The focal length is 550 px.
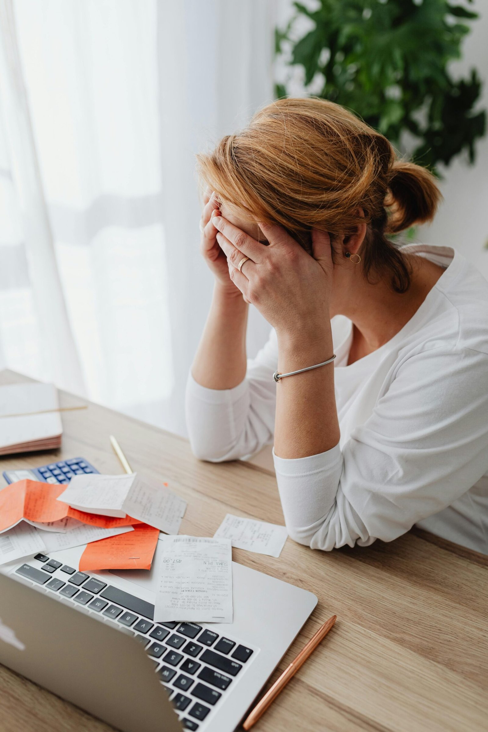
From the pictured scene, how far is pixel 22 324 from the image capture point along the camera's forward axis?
1832mm

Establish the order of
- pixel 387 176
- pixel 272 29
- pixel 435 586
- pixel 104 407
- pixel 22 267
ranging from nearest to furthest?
pixel 435 586 < pixel 387 176 < pixel 104 407 < pixel 22 267 < pixel 272 29

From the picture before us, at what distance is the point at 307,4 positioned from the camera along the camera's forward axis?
259cm

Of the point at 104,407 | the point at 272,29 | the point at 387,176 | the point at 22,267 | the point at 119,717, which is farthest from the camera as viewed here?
the point at 272,29

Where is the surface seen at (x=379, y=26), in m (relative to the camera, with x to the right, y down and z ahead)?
(0.49, -1.23, 2.00)

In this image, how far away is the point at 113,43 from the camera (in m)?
1.84

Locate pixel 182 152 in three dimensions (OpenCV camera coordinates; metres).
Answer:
(-0.24, -0.83, 2.16)

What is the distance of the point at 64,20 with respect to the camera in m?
1.67

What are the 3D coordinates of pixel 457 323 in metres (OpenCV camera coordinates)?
(0.32, -0.06, 0.81)

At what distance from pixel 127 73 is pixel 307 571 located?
5.84 ft

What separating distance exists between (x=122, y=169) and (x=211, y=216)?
49.1 inches

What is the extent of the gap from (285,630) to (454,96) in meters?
2.38

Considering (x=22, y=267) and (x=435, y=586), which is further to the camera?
(x=22, y=267)

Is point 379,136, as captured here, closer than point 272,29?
Yes

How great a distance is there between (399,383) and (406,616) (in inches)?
12.6

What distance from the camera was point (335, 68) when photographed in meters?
2.25

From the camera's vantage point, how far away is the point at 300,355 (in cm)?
81

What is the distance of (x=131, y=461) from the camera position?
1022mm

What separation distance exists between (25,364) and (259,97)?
1.59 metres

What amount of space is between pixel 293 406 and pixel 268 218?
276 millimetres

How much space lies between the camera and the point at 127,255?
2.11m

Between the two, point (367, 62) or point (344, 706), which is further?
point (367, 62)

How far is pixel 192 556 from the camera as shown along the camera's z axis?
2.54 ft
